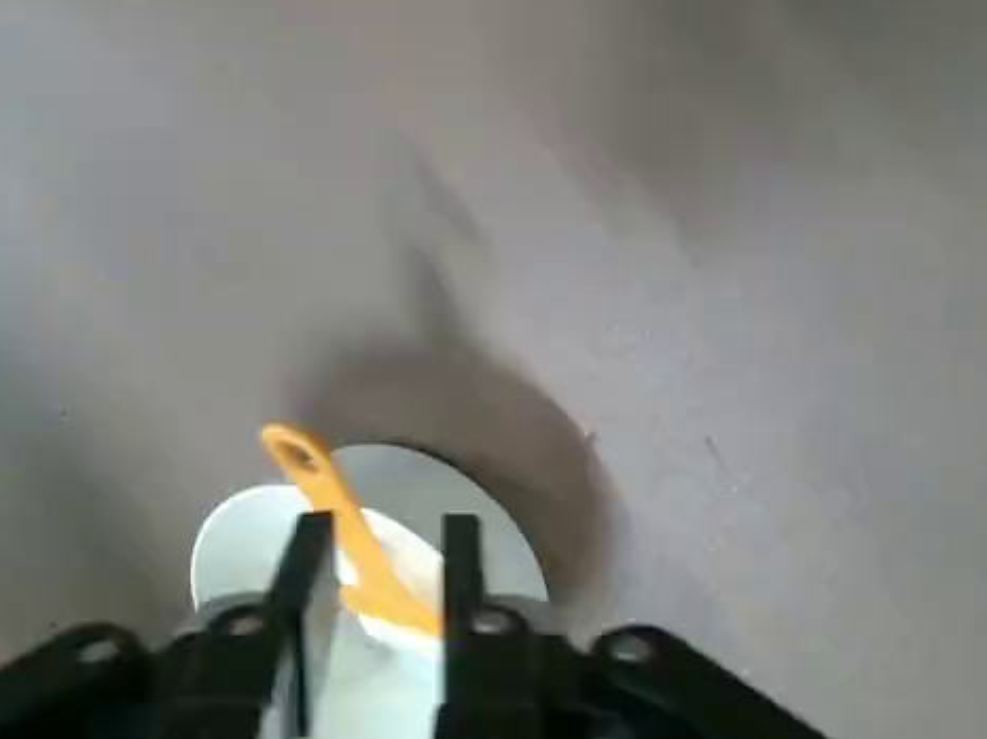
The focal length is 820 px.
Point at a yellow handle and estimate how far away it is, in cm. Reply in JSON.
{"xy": [378, 596], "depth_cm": 22.8}
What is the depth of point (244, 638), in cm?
10.5
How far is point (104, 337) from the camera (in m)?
0.314
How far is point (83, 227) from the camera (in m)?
0.299
